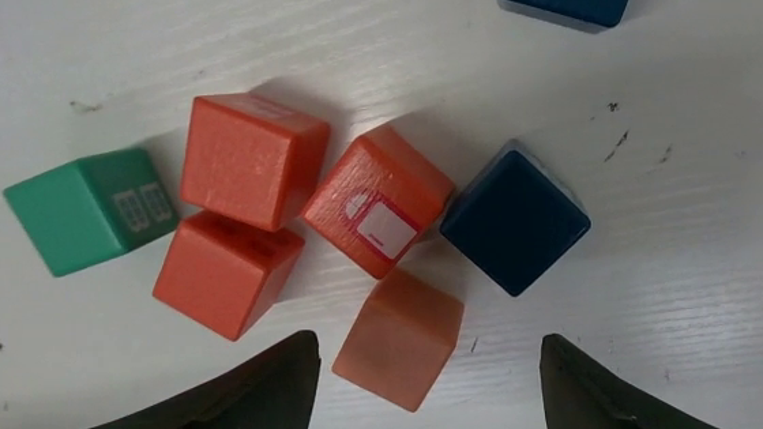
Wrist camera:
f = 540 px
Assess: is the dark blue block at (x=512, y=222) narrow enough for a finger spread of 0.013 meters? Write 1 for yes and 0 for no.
0

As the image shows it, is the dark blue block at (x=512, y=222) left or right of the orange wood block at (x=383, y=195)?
right

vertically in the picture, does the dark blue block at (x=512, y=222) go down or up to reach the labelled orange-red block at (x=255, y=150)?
up

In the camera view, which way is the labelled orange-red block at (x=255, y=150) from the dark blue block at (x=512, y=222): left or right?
left

